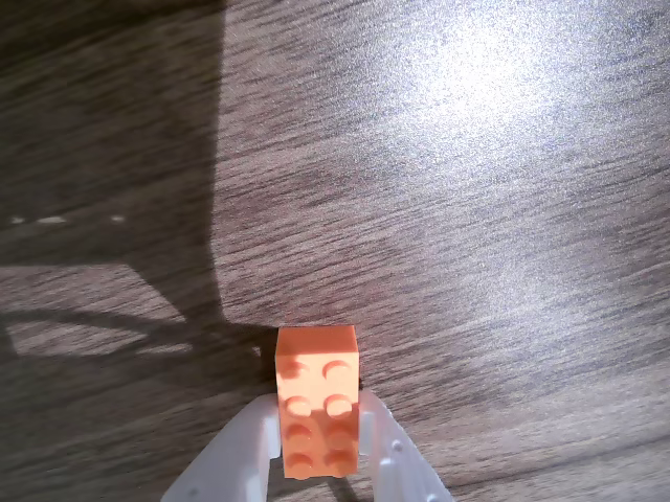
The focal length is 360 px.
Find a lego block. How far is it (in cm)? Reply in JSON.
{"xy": [315, 358], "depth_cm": 7.5}
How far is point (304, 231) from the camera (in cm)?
7.4
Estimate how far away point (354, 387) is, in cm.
7.8
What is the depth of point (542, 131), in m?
0.069
